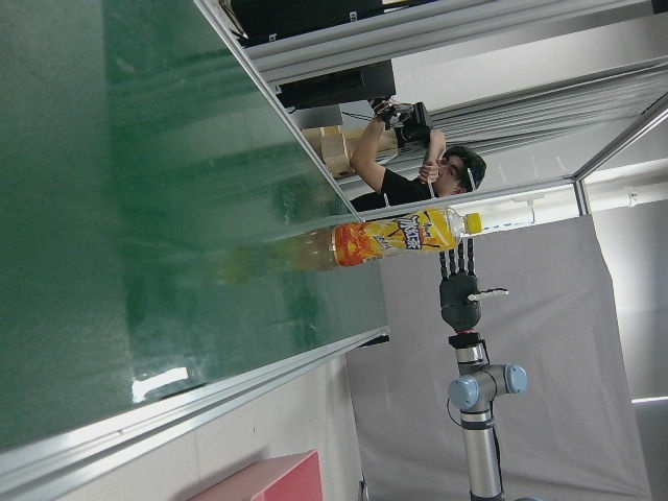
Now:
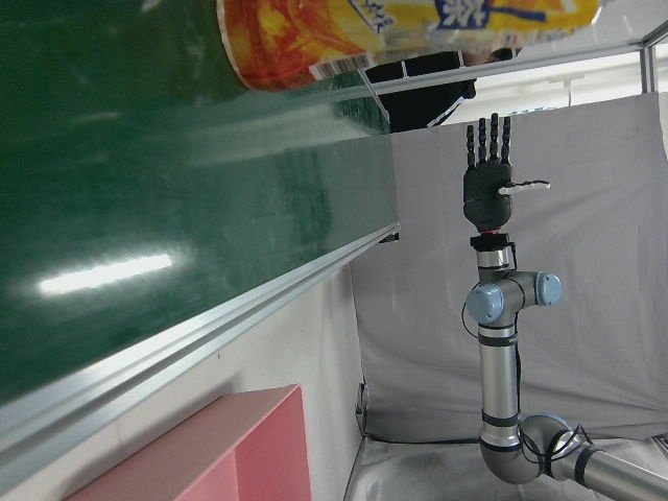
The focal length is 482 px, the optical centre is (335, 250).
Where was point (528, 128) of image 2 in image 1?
[491, 245]
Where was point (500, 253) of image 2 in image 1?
[474, 349]
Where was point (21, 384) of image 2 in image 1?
[259, 364]
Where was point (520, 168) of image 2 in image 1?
[486, 278]
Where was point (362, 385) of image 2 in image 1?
[362, 483]
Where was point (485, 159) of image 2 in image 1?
[455, 272]
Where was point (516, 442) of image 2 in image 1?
out of view
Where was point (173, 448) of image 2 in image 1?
[234, 485]
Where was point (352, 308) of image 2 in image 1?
[350, 407]
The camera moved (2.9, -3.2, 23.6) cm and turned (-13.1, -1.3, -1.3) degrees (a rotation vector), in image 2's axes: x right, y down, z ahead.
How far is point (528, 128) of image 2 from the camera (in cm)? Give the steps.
In image 1: (491, 245)
Lens distortion: small
Without the rotation = (491, 245) rotated by (13.1, 1.3, 1.3) degrees = (509, 136)
Shift in x = 509 − 528 = -19 px
Pixels from centre = 509 − 335 = 174 px
Depth = (focal length × move right − pixels from centre × move ahead) ÷ shift = (482 × 2.9 − 174 × 23.6) ÷ (-19) = (1397.8 − 4106.4) ÷ (-19) = -2708.6 ÷ (-19) = 142.6 cm
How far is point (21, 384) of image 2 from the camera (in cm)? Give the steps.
In image 1: (259, 364)
Lens distortion: small
Without the rotation = (259, 364) rotated by (13.1, 1.3, 1.3) degrees = (271, 250)
Shift in x = 271 − 21 = 250 px
Pixels from centre = 271 − 335 = -64 px
Depth = (focal length × move right − pixels from centre × move ahead) ÷ shift = (482 × 2.9 − (-64) × 23.6) ÷ 250 = (1397.8 − (-1510.4)) ÷ 250 = 2908.2 ÷ 250 = 11.6 cm
